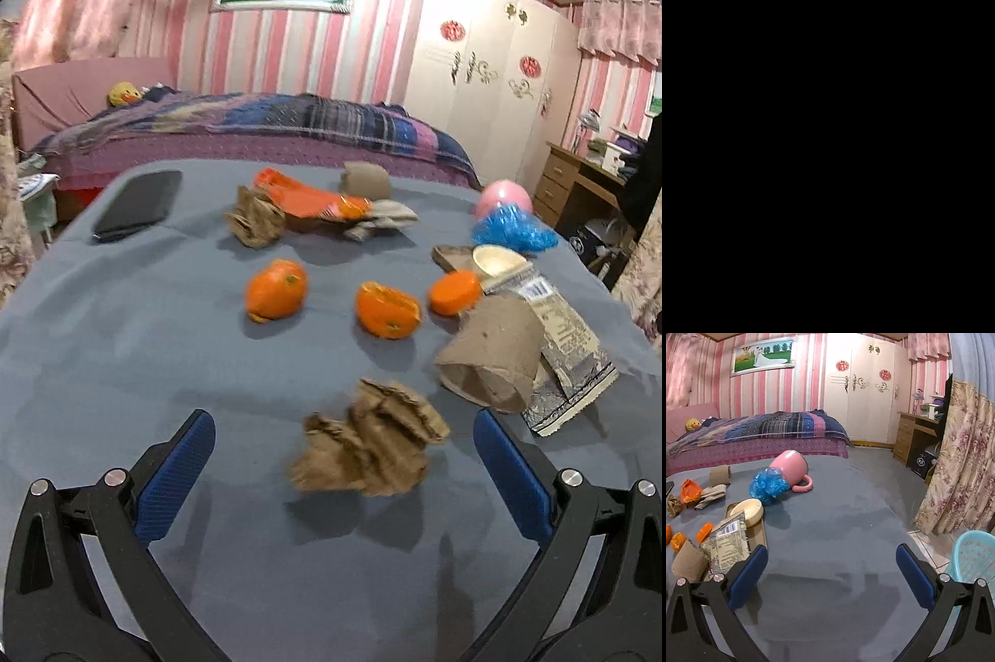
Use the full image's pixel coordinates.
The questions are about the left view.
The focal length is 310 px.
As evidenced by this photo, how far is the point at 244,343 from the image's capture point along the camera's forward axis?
0.179 meters

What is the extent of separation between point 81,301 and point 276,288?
153 mm

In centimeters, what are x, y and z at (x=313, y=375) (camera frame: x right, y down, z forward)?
(-1.0, 2.4, 17.0)

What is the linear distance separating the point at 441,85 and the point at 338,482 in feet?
8.967

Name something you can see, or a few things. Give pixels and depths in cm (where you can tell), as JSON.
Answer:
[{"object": "crumpled brown paper wad", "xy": [369, 448], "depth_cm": 11.9}, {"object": "cardboard tube", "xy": [496, 357], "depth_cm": 14.4}, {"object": "printed wrapper", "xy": [562, 331], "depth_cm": 17.9}, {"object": "black phone", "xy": [140, 204], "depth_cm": 27.0}, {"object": "orange wrapper", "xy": [318, 201]}]

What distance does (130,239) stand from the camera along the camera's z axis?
0.732 feet

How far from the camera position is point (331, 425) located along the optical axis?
0.126m

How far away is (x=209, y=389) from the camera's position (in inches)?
6.04

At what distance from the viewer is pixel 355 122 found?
1.010 metres

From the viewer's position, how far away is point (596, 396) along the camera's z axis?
0.489 ft

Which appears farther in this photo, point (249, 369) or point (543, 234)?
point (543, 234)

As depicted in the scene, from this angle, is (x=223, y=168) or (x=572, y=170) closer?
(x=223, y=168)

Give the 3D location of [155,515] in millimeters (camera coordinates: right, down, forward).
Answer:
(-47, 49, 63)

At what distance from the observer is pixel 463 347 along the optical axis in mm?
157

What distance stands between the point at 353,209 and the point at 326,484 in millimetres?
213

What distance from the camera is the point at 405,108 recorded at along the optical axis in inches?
77.22

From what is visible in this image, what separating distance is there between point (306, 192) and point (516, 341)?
25.3 cm
